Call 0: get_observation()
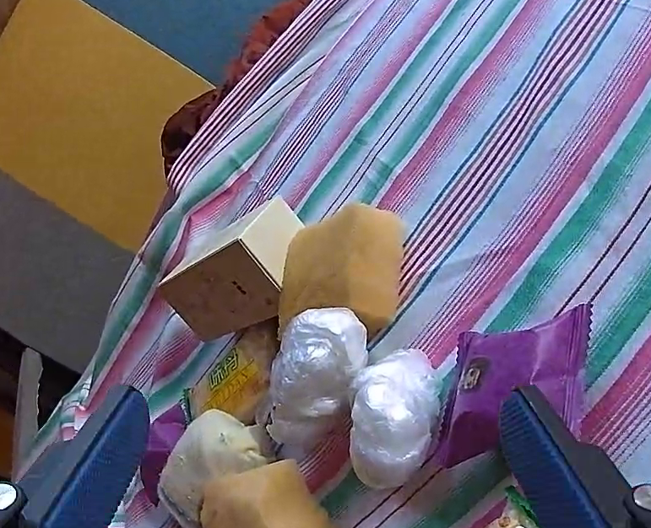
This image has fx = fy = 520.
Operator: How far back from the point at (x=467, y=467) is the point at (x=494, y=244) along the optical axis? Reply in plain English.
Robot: Approximately 1.5 inches.
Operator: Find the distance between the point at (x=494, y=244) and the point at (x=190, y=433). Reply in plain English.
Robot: About 7.5 inches.
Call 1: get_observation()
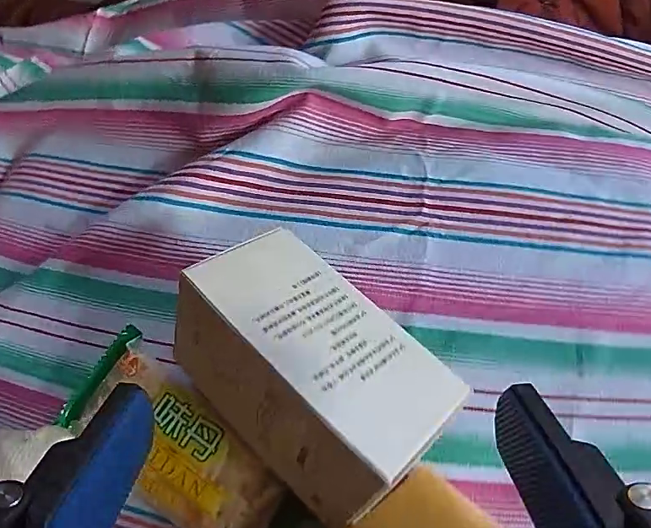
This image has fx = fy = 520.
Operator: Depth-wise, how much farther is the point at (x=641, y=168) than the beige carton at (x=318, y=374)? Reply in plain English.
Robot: It's 3.5 inches deeper.
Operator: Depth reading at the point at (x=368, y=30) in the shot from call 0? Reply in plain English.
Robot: 15.8 inches.
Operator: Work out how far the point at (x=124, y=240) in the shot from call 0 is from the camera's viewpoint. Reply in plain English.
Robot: Estimated at 39.4 inches.
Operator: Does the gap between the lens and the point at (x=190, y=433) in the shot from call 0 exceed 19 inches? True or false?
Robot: false
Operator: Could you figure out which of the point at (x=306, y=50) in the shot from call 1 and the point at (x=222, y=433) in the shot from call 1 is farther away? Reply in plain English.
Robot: The point at (x=306, y=50) in the shot from call 1 is more distant.
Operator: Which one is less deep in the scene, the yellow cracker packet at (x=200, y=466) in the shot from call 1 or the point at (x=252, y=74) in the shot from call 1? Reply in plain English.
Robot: The yellow cracker packet at (x=200, y=466) in the shot from call 1, by the look of it.
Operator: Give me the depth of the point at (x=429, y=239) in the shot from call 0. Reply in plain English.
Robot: Its depth is about 10.5 inches.
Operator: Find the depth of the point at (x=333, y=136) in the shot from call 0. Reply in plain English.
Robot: Roughly 14.7 inches from the viewpoint.
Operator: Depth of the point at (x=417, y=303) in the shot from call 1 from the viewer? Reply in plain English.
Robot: Estimated at 9.0 inches.
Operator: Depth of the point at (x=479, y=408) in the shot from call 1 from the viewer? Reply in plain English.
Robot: The camera is 8.0 inches from the point at (x=479, y=408) in the shot from call 1.
